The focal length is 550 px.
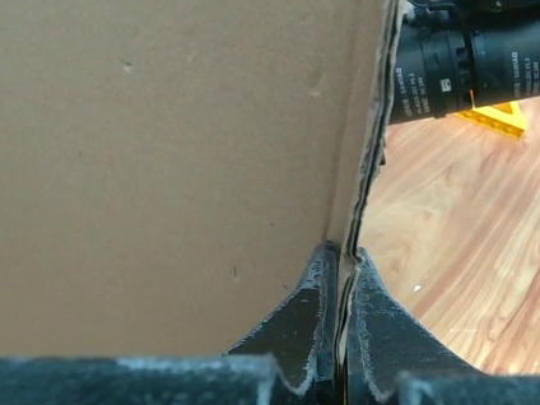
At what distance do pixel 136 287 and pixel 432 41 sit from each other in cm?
18.8

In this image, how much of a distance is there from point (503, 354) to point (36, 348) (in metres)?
0.29

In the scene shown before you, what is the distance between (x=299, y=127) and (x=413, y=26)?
17.3 centimetres

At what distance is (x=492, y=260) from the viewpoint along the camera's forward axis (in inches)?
17.09

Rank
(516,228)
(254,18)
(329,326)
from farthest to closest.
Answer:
(516,228) > (254,18) > (329,326)

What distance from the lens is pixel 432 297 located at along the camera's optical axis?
39.7 centimetres

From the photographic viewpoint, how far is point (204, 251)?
6.92 inches

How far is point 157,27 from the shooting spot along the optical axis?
0.14 m

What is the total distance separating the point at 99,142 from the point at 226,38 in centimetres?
5.6

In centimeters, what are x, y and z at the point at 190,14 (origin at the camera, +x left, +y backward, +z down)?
(1.9, -14.0, -4.7)

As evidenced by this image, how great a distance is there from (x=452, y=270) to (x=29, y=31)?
0.35m

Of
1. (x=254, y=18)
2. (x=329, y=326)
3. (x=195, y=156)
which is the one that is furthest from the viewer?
(x=195, y=156)

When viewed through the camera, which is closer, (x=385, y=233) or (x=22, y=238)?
(x=22, y=238)

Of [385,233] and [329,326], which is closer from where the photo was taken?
[329,326]

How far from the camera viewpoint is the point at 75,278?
0.21 m

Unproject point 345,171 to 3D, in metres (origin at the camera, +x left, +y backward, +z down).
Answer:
(-0.020, -0.144, -0.008)

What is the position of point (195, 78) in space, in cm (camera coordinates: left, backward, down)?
(1.9, -14.8, -3.3)

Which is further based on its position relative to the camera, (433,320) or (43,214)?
(433,320)

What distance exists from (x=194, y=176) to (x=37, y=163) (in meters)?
0.06

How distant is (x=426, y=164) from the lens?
516 millimetres

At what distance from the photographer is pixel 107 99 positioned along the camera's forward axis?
0.534ft

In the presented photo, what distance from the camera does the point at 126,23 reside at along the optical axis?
148 millimetres

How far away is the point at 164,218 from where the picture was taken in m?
0.18
